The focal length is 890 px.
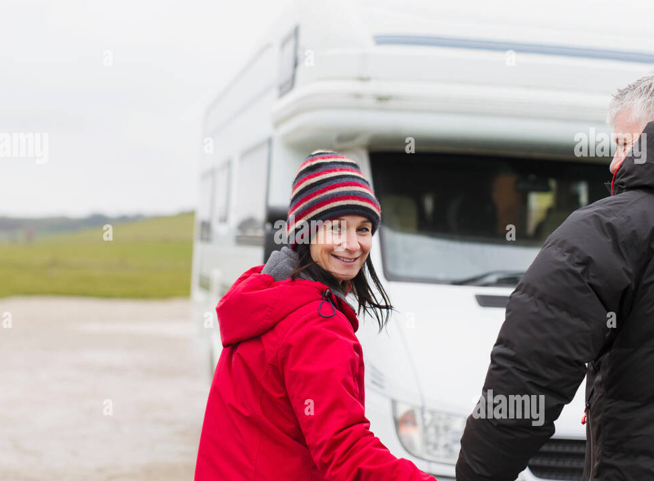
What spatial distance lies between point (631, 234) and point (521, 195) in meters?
2.85

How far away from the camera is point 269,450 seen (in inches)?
84.3

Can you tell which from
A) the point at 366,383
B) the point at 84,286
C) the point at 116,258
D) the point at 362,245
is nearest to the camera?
the point at 362,245

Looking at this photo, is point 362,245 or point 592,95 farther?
point 592,95

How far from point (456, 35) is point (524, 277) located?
9.18 feet

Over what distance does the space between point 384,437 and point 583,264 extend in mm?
2081

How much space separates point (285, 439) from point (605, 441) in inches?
29.2

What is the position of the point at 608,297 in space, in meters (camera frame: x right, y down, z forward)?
(0.61, 0.12, 1.97)

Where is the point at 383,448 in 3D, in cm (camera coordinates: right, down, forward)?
(13, 50, 213)

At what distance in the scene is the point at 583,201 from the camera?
16.1 feet

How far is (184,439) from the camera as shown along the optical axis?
8.51 meters

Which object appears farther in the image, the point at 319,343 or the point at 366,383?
the point at 366,383

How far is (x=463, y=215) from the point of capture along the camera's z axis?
15.3 feet

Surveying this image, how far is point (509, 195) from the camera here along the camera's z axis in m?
4.77

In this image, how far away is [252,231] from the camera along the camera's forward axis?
6358mm

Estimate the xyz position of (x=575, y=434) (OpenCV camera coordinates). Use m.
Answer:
(1.06, 0.83, 3.82)

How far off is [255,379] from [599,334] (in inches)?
31.7

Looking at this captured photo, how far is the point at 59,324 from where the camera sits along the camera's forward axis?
795 inches

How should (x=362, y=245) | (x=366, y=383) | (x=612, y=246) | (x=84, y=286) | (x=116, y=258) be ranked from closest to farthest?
(x=612, y=246)
(x=362, y=245)
(x=366, y=383)
(x=84, y=286)
(x=116, y=258)

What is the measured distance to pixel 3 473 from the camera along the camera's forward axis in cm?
695

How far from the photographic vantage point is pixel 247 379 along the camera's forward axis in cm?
217

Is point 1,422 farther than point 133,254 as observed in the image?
No

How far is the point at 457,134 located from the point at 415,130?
0.21m
